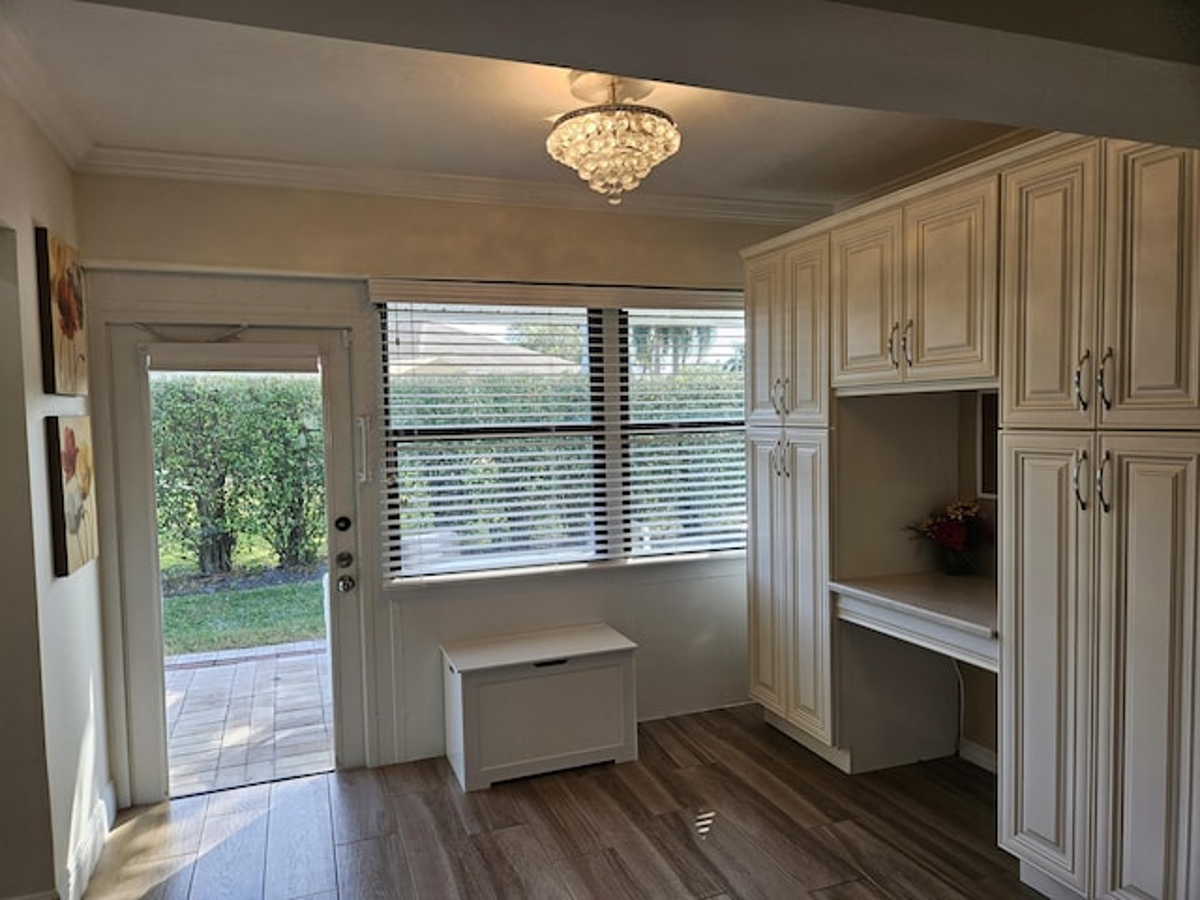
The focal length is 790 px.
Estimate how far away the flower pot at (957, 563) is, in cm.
327.9
